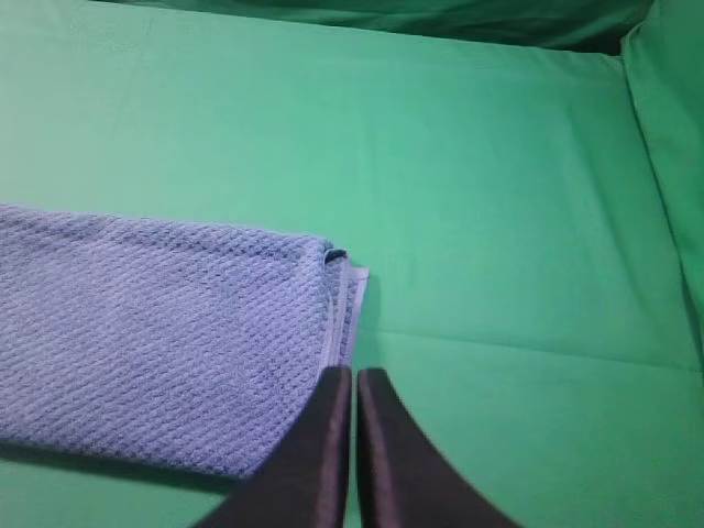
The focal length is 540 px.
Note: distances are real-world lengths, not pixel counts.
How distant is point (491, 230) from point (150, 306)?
0.310 metres

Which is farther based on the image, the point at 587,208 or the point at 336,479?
the point at 587,208

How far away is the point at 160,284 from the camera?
1.505ft

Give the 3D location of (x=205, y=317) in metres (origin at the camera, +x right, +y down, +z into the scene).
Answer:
(-0.120, 0.055, 0.445)

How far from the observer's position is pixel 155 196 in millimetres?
520

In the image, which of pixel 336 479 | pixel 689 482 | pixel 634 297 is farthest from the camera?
pixel 634 297

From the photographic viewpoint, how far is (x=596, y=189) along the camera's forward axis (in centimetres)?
53.2

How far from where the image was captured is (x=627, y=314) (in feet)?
1.558

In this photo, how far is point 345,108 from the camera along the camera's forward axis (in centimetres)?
57.2

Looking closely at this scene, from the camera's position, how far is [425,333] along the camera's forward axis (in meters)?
0.465

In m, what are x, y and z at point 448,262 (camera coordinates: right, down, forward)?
(0.088, 0.011, 0.495)

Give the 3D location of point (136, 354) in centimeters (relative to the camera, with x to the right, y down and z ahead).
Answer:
(-16.9, 8.2, 42.8)

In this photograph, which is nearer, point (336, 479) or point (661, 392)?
point (336, 479)

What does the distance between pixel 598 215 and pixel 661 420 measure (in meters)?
0.189

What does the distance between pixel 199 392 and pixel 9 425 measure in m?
0.140

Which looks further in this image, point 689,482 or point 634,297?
point 634,297

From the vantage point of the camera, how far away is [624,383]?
448 millimetres

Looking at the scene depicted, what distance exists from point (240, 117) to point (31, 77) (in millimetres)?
232

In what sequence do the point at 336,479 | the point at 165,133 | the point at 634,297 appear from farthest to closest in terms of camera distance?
1. the point at 165,133
2. the point at 634,297
3. the point at 336,479

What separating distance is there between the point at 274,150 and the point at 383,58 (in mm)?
169

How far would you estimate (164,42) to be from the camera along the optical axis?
60.9cm

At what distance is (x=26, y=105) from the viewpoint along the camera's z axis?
56.8 cm

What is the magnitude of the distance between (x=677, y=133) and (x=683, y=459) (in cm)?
29.0
